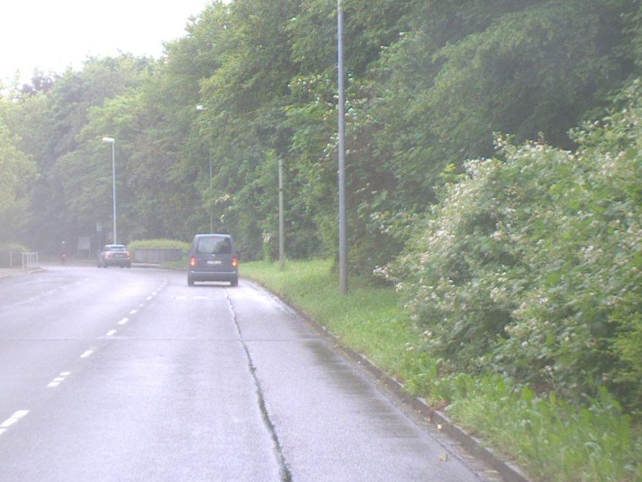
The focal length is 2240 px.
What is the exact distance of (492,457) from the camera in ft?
52.4

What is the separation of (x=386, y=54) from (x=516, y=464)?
37.8m

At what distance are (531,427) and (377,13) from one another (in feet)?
93.0

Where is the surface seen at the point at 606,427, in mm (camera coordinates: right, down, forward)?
(1799, 1172, 14217)

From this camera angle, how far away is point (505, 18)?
39.3 meters

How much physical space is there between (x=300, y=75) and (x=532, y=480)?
139ft

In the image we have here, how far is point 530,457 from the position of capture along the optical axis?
1473 cm

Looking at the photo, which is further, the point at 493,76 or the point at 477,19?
the point at 477,19

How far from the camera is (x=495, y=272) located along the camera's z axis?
21527mm

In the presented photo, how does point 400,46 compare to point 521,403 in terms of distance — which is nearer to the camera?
point 521,403

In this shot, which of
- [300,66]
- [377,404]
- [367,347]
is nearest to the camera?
[377,404]

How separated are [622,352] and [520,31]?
70.1ft

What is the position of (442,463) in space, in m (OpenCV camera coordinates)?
(0.84, 1.53, 15.53)

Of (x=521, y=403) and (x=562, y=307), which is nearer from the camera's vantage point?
(x=521, y=403)

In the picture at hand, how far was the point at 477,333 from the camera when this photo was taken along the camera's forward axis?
22816mm

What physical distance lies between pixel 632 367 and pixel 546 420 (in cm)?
71

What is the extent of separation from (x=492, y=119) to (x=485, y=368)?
1473 cm

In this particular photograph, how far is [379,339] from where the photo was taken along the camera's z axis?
29.2 metres

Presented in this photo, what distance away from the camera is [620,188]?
18.7 m

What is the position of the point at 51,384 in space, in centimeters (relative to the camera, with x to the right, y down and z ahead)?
(-278, 147, 2301)

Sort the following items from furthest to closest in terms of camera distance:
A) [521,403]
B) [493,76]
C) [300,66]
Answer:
[300,66] > [493,76] > [521,403]

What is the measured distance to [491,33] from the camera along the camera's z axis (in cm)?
3752

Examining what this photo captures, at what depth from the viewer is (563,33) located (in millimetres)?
38761
